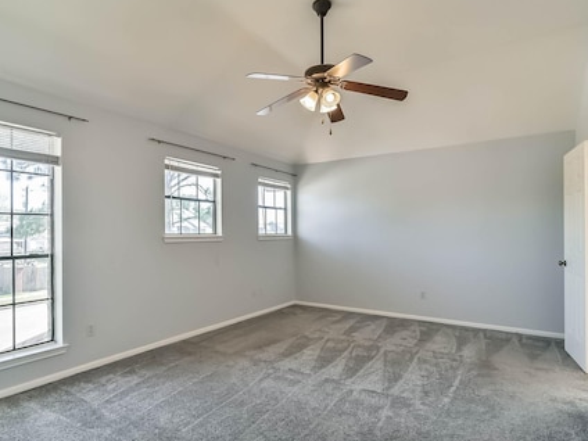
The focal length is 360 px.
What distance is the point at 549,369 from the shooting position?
3.47m

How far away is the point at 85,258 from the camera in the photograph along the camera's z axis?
3.36 m

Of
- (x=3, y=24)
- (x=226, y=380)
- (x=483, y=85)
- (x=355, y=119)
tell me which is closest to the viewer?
(x=3, y=24)

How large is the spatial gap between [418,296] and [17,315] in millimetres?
4824

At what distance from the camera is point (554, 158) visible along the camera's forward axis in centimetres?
454

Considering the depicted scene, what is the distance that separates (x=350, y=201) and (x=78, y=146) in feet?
12.9

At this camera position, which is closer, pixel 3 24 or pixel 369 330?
pixel 3 24

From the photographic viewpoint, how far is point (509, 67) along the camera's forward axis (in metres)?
3.79

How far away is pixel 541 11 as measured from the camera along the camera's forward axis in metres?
3.01

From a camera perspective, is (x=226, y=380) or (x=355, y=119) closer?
(x=226, y=380)

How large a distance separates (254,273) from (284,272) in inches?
31.6

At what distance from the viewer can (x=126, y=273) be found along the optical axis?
3.72m

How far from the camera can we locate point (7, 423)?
92.7 inches

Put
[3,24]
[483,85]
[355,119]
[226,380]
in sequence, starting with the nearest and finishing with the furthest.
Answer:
1. [3,24]
2. [226,380]
3. [483,85]
4. [355,119]

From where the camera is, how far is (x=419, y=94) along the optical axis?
14.3ft

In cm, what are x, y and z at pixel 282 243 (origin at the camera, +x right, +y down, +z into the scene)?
(-22, 40, 614)

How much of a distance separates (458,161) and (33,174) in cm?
501

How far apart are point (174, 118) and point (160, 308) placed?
2208mm

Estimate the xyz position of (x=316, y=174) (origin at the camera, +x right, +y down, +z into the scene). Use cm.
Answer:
(38, -80, 623)

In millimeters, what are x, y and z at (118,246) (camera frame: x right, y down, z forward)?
(-1851, 273, 3649)

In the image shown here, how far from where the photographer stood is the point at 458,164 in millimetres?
5069

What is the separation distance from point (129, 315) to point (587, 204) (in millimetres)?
4590
